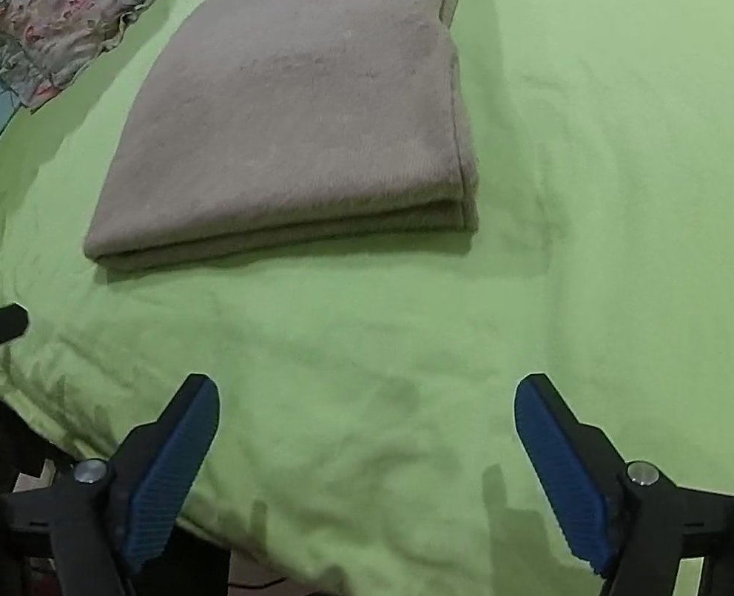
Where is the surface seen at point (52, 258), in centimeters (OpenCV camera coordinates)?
(-26.0, -2.8, 31.6)

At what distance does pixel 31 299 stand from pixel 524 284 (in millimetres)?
360

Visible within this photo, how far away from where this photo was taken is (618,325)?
168 millimetres

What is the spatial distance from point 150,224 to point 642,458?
262 millimetres

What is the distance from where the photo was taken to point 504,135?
23.2cm

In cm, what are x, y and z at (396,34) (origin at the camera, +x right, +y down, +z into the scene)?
(1.6, -14.5, 22.4)

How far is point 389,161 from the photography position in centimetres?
19.7

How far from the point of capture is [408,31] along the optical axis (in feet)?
0.727

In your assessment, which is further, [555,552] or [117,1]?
[117,1]

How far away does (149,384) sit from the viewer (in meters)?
0.227

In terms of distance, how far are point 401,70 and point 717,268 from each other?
0.183 m

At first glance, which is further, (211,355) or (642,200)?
(211,355)

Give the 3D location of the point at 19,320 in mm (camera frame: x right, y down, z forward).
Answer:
(-201, 17, 211)

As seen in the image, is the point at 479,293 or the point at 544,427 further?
the point at 479,293

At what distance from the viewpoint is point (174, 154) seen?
24.7 cm

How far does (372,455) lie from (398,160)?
0.411 feet

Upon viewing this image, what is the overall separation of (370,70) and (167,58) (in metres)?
0.162

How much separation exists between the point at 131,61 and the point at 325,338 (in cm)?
50.1

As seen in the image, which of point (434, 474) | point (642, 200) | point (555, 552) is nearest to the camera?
point (555, 552)

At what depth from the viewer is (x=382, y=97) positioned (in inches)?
8.53

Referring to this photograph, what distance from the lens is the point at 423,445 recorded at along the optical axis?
173 mm

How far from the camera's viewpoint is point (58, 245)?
32.1cm

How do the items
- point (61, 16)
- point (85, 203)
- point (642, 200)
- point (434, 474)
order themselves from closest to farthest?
point (434, 474) < point (642, 200) < point (85, 203) < point (61, 16)
